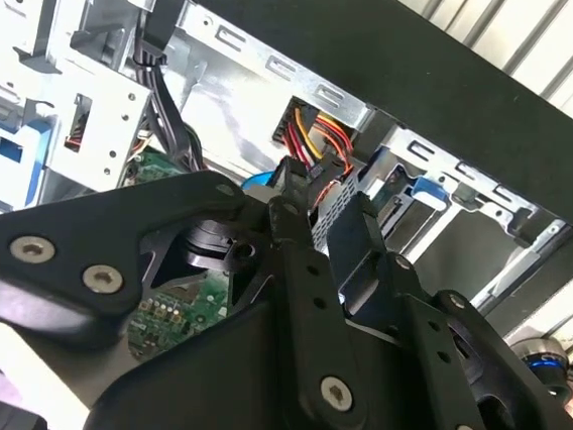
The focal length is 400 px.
The depth at the spot at pixel (x=453, y=56) is 6 inches.
The depth of the spot at pixel (x=522, y=90) is 6 inches.
The range from the camera to the spot at pixel (x=525, y=293) is 8 inches.
Comparing the spot at pixel (x=255, y=134) and the spot at pixel (x=49, y=269), the more distant object is the spot at pixel (x=255, y=134).
Comparing the spot at pixel (x=469, y=121) and the spot at pixel (x=561, y=308), the more distant object is the spot at pixel (x=561, y=308).
The spot at pixel (x=522, y=90) lies at a distance from the spot at pixel (x=255, y=134) of about 9 inches.
